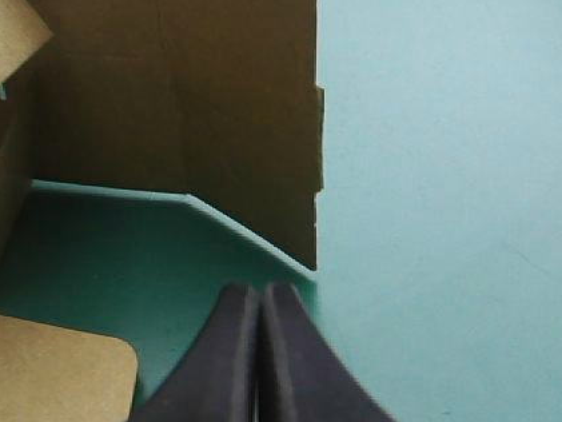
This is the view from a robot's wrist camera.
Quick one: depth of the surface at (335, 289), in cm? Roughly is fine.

The depth is 35 centimetres.

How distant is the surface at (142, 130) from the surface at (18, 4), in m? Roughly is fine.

It comes to 0.10 metres.

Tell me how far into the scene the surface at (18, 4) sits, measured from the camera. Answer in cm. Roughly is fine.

31 centimetres, roughly.

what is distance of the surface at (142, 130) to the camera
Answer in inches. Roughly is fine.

Around 15 inches.

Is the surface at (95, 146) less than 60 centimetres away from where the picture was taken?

yes

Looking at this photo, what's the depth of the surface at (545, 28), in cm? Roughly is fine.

The surface at (545, 28) sits about 54 centimetres away.

